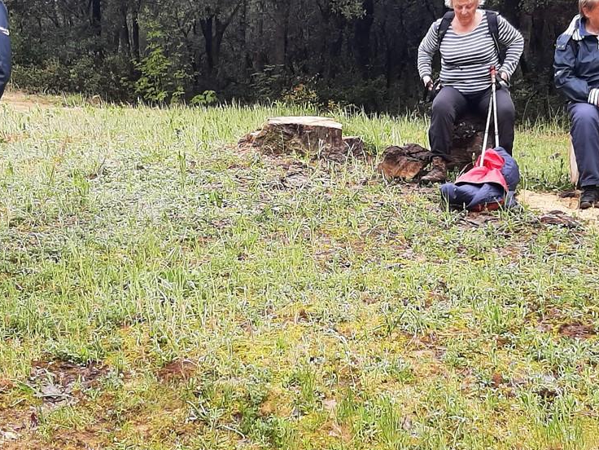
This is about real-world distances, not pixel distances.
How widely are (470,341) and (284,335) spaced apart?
2.74 ft

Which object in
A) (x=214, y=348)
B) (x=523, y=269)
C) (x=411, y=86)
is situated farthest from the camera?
(x=411, y=86)

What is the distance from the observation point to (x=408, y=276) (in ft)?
13.3

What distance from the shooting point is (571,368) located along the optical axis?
309 cm

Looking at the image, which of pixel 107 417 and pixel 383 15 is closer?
pixel 107 417

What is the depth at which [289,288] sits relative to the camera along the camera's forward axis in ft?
13.0

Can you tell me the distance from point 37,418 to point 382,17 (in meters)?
19.0

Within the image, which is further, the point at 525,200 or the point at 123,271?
the point at 525,200

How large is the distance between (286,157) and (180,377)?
143 inches

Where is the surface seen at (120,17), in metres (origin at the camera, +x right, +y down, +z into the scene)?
(-5.47, -6.34, 23.52)

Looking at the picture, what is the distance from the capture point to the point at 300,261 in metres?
4.35

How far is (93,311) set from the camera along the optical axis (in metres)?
3.77

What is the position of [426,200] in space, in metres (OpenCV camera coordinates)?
(0.93, -0.18, 5.51)

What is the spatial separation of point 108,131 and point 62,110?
8.74 feet

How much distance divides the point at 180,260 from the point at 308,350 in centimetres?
137

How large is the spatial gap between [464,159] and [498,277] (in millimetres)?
2332

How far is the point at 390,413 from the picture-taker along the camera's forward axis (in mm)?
2788

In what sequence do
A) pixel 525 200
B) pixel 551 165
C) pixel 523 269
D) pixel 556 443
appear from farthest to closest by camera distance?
pixel 551 165 → pixel 525 200 → pixel 523 269 → pixel 556 443

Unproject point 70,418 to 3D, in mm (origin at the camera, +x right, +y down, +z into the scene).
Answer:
(-870, 736, 2943)

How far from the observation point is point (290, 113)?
957 centimetres

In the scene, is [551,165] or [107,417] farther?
[551,165]

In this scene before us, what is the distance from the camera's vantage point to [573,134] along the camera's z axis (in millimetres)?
5536

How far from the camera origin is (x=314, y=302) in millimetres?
3818
